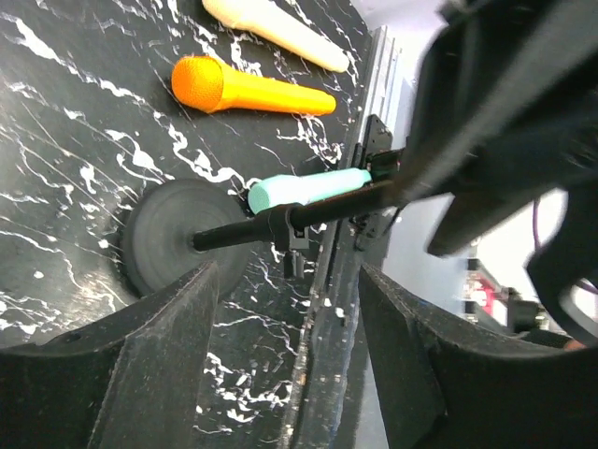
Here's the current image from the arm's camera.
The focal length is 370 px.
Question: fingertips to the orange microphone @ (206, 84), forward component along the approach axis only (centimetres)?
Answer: 22.3 centimeters

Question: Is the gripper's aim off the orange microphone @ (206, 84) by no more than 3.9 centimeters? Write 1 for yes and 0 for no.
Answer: 0

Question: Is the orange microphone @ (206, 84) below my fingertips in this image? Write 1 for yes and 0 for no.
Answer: 0

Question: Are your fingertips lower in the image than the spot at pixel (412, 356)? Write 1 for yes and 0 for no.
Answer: 0

